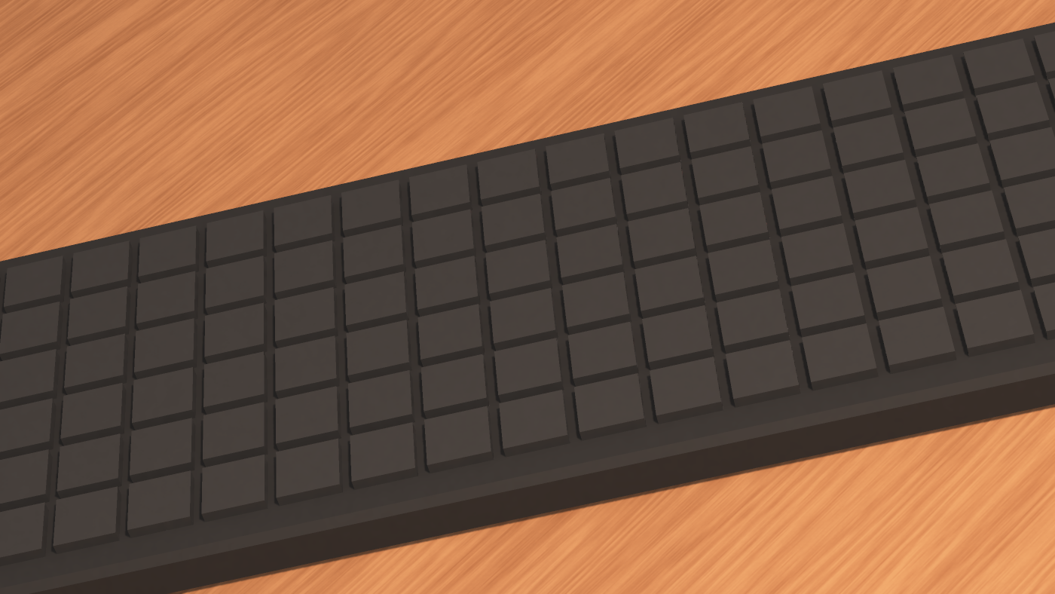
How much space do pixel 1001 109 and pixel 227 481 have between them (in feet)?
0.723

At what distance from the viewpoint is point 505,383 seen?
0.740 meters

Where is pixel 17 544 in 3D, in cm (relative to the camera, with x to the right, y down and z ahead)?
(-12.6, 6.1, 73.8)

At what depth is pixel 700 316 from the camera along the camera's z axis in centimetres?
74.2

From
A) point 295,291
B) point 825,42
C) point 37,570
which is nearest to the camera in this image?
point 37,570

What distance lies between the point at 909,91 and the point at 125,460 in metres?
0.226

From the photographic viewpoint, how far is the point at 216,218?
0.820 meters

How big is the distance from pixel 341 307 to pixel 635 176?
0.085m

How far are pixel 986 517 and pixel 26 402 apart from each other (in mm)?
254

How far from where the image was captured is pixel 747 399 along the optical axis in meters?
0.718

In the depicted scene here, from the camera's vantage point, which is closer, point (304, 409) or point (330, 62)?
point (304, 409)

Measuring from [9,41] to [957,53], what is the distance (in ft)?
1.008

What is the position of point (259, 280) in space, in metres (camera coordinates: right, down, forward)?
(-0.071, -0.004, 0.791)

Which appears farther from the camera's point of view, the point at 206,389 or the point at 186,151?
the point at 186,151

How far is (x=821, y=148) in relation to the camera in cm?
77.8

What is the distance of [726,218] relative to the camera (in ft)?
2.515

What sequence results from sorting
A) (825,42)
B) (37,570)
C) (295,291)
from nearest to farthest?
(37,570)
(295,291)
(825,42)

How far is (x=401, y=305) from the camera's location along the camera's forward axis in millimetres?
771

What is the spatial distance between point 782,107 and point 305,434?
6.20 inches

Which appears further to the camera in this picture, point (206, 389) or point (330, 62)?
point (330, 62)

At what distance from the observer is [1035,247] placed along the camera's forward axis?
73.2 cm

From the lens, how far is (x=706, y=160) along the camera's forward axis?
0.785m

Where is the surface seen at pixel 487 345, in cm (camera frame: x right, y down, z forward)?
(-1.0, 1.2, 75.7)
